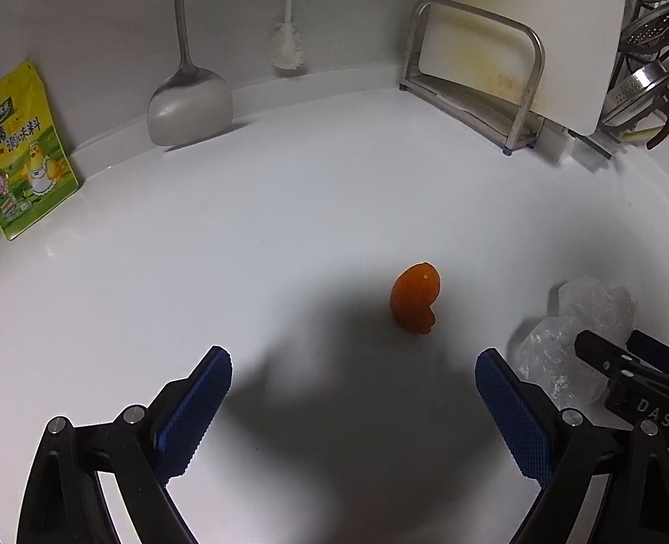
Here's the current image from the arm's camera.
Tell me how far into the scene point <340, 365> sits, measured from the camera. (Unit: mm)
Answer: Point <340, 365> lies at roughly 173 millimeters from the camera.
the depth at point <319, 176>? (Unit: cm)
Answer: The distance between the lens and point <319, 176> is 27.7 centimeters.
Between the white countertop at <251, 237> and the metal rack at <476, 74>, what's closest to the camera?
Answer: The nearer to the camera, of the white countertop at <251, 237> and the metal rack at <476, 74>, is the white countertop.
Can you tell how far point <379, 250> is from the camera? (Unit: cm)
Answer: The distance between the lens and point <379, 250> is 22.6 centimeters.
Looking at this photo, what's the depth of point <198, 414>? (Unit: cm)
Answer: Measured from the camera, point <198, 414> is 8.3 centimeters away.
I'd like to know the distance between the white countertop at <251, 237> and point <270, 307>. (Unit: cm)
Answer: The segment joining the white countertop at <251, 237> and point <270, 307> has a length of 6.3 centimeters.
